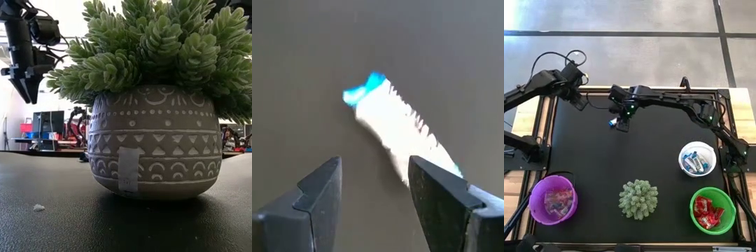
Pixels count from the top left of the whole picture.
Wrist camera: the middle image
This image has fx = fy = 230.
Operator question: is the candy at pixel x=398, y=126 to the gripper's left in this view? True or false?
False.
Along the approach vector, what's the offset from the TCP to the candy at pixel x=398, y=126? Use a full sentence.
The axial distance from the jaws to the candy at pixel x=398, y=126 is 3.7 centimeters.
